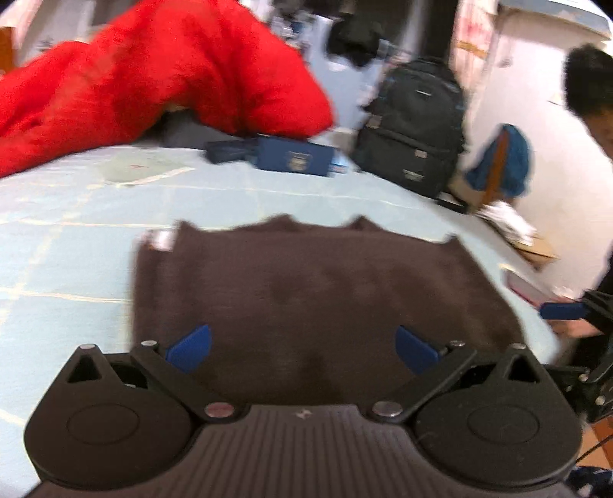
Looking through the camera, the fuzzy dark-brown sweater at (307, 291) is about 26.7cm away.
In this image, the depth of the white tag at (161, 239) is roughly 27.7cm.
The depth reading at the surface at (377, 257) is 33.4cm.
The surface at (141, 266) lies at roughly 24.6cm from the camera.
